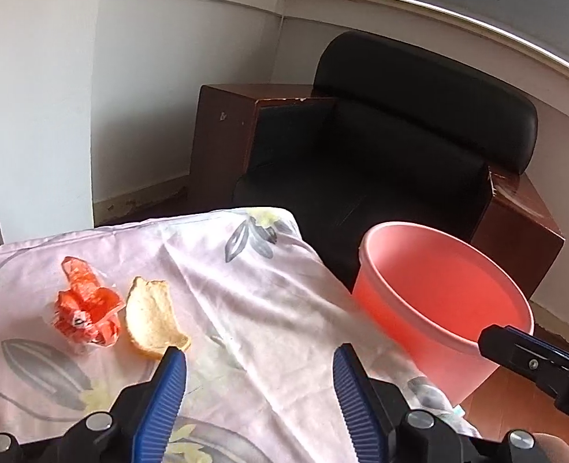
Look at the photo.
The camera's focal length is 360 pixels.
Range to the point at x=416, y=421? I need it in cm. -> 7.2cm from the camera.
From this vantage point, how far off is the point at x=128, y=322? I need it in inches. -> The camera is 9.6in from the point at x=128, y=322.
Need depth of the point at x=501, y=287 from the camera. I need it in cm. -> Close to 39.9cm.
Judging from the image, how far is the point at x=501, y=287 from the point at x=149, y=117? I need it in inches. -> Somewhere around 46.5in.
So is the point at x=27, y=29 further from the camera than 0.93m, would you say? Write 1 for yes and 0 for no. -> 0
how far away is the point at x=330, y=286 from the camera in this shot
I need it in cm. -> Maybe 34.3cm.
